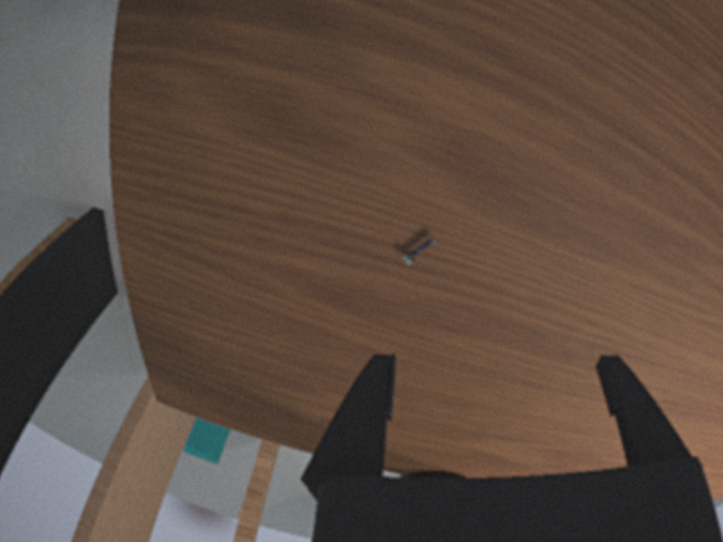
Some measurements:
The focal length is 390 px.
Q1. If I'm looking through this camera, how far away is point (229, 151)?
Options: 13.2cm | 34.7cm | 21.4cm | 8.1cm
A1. 21.4cm

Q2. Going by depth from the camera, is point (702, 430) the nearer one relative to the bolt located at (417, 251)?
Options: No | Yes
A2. No

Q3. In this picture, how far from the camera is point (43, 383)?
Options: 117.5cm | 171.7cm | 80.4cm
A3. 117.5cm

